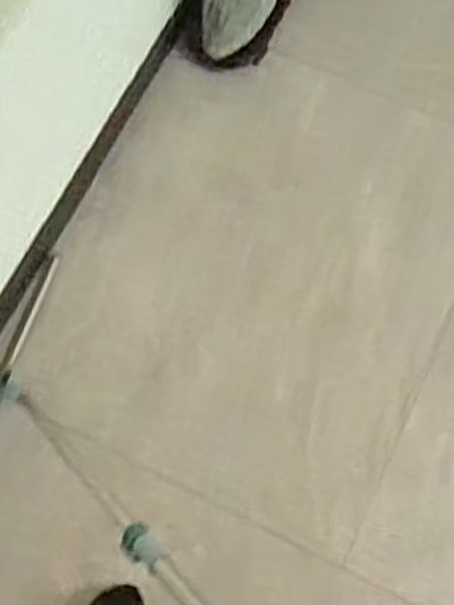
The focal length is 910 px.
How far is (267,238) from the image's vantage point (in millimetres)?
1520

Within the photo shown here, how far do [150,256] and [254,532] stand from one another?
0.476 meters

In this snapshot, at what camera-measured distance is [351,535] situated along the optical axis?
53.89 inches

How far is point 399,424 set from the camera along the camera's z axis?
1.414m

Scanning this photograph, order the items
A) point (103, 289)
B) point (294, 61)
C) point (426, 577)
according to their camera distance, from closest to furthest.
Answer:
point (426, 577) → point (103, 289) → point (294, 61)

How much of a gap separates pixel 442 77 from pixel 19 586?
110.4 cm

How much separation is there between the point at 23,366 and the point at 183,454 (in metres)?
0.292

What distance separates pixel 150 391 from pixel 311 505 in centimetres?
30.6

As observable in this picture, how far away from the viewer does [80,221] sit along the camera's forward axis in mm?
1526

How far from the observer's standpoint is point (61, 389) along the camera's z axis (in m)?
1.423

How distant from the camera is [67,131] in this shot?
4.671 feet

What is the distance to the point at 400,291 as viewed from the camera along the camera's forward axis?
1.483 meters

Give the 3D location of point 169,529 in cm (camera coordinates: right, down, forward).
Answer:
(-8.8, 34.7, 137.0)

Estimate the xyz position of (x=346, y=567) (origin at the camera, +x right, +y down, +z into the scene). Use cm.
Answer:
(17.6, 39.3, 135.2)

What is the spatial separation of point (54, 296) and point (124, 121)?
34.7 cm

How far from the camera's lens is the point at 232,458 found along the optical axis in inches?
55.43

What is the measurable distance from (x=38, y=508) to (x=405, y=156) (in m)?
0.834

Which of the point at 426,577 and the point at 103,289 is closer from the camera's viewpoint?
the point at 426,577

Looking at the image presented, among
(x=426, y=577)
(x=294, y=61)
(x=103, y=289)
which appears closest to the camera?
(x=426, y=577)

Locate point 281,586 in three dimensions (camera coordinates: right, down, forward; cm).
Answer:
(8.1, 42.4, 135.1)

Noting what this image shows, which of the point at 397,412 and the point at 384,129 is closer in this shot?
the point at 397,412

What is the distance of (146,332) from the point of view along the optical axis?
1.463 metres
